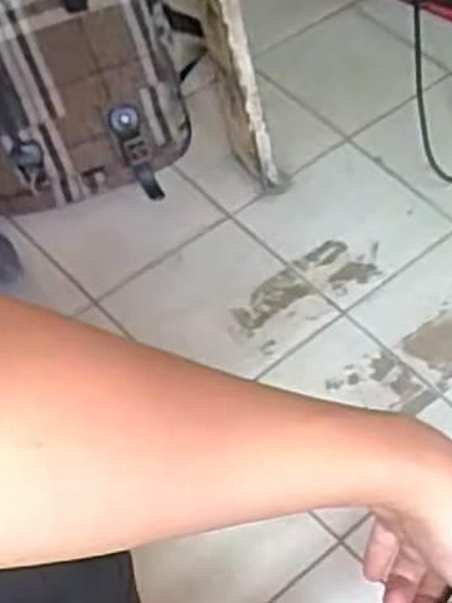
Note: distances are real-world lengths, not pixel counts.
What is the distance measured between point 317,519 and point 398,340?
0.23 meters

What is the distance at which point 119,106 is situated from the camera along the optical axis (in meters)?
1.06

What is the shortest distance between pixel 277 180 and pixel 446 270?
0.24m

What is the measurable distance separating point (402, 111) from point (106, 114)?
355 millimetres

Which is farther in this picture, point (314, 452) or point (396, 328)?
point (396, 328)

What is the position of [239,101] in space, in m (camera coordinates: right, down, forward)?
(0.018, -0.216, 1.050)

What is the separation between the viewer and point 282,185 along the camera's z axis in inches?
43.79

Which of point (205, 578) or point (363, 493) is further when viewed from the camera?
point (205, 578)

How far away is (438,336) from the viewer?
956 millimetres

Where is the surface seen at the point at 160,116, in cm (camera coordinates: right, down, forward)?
(-7.0, -20.2, 106.9)

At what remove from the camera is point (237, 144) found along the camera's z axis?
1.10 metres

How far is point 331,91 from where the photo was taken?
1171 millimetres

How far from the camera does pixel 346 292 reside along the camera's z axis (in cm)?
101.3

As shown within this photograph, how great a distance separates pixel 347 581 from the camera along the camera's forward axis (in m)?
0.80

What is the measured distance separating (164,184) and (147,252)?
8.6 centimetres

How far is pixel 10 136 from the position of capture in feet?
3.41

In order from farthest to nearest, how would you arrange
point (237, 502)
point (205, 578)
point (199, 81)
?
point (199, 81) → point (205, 578) → point (237, 502)

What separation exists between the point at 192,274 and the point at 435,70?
0.41 meters

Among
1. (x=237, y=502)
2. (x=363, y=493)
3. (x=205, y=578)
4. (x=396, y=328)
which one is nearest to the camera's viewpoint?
(x=237, y=502)

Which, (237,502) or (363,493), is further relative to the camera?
(363,493)

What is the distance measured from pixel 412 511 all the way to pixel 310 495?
0.05 meters

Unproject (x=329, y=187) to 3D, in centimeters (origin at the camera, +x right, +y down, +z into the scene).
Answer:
(12.4, -13.2, 109.2)

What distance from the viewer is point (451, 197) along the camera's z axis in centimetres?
105.5
